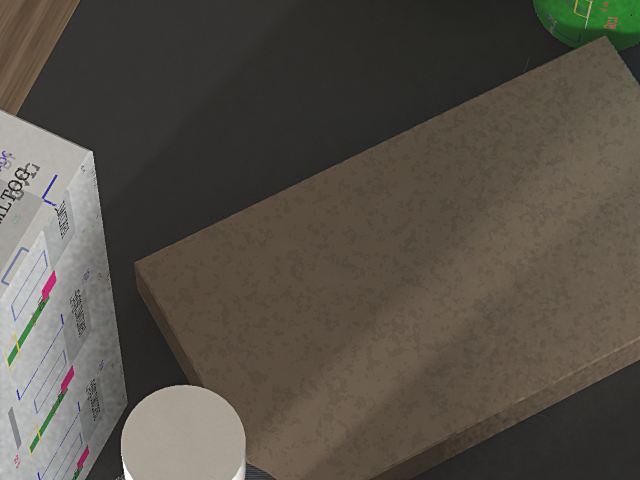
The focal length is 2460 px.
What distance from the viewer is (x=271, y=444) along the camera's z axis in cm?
88.1

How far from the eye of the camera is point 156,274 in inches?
35.73

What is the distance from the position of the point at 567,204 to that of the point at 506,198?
0.075ft

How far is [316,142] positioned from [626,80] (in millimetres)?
123

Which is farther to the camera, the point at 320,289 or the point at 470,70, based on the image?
the point at 470,70

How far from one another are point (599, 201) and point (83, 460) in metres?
0.216

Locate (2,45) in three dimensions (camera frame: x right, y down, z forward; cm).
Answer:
(-22.6, -13.9, 175.4)

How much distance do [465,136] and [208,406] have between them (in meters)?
0.358

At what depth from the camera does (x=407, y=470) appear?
0.893 m

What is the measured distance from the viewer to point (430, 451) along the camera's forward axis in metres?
0.887

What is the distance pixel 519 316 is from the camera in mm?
904

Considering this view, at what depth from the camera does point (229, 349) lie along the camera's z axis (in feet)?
2.939

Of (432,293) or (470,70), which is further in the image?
(470,70)

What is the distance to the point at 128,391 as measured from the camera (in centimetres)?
91.7

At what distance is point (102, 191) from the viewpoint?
951 millimetres

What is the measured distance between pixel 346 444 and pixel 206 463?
0.296 meters

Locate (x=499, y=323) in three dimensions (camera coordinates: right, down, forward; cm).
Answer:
(6.6, 3.1, 90.2)

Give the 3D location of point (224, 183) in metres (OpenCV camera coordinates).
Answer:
(-0.037, -0.022, 0.953)

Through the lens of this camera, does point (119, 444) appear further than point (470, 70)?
No

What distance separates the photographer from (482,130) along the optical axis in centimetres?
93.5

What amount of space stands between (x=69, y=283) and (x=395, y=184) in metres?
0.198
